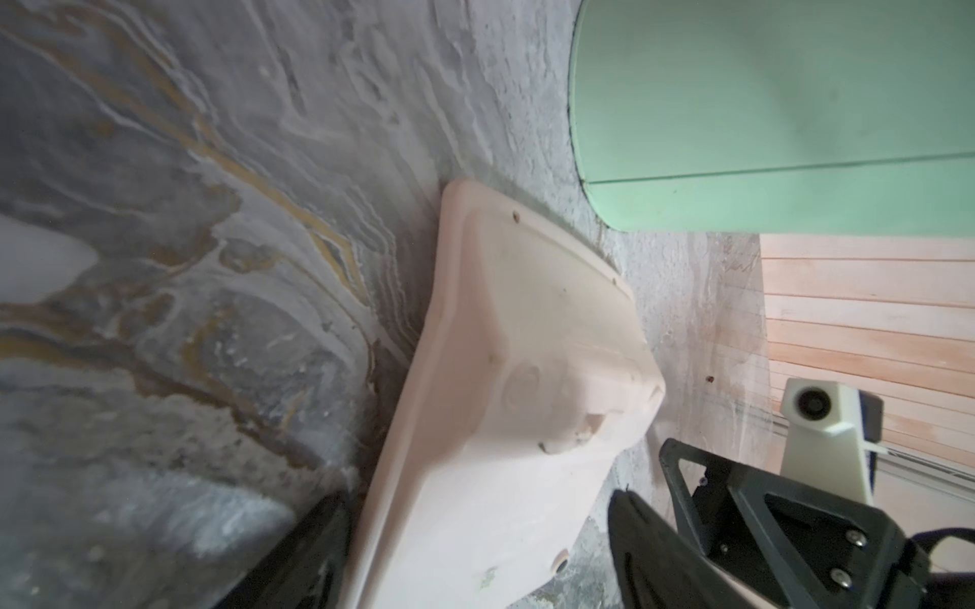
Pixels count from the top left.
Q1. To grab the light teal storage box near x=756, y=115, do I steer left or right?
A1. Right

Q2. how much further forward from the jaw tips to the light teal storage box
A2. ~41 millimetres

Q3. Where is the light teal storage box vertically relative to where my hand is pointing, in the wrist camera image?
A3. Up by 91 millimetres

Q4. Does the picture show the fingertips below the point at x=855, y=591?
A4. No

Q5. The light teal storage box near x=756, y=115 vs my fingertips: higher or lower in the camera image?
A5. Higher

